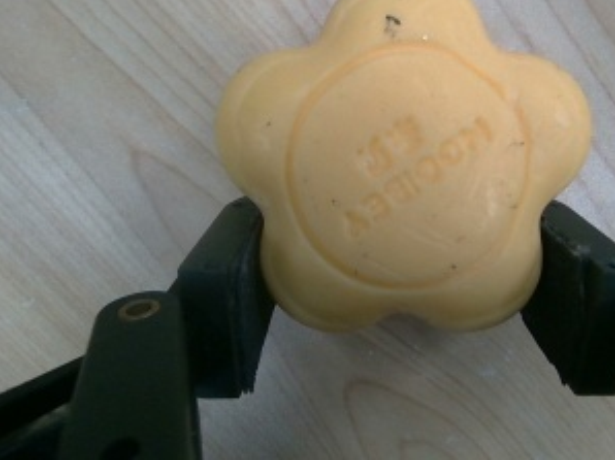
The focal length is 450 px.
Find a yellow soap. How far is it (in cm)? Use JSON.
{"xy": [405, 133], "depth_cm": 6.7}
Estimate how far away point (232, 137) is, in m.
0.07
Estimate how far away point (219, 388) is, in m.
0.07
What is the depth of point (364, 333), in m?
0.11
